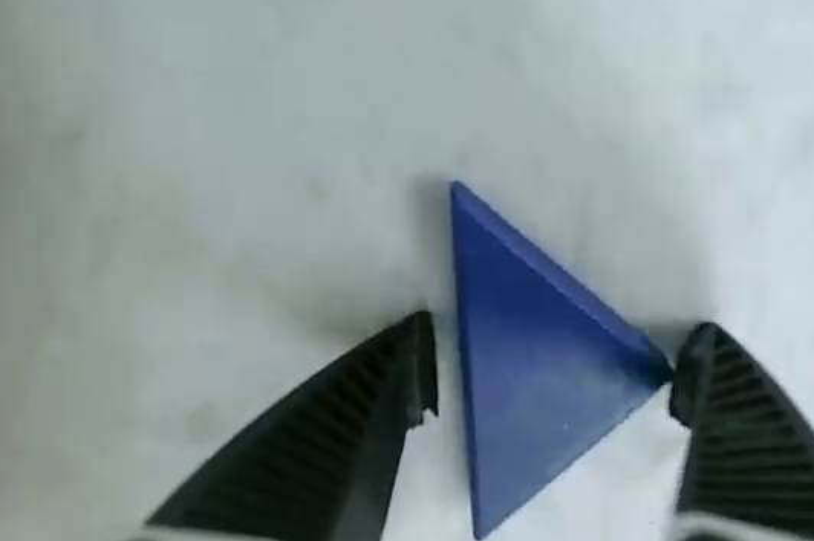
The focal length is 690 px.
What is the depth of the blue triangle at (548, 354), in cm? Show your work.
Real span ≈ 3.2 cm
Edge pixels: (462, 361), (654, 346)
Apparent span = √((654 - 462)² + (361 - 346)²) = 193 px
Distance = focal length × real span / apparent span = 690 × 3.2 / 193 = 11.4 cm
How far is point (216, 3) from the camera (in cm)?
9.6
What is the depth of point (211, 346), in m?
0.12
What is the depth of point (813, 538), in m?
0.08
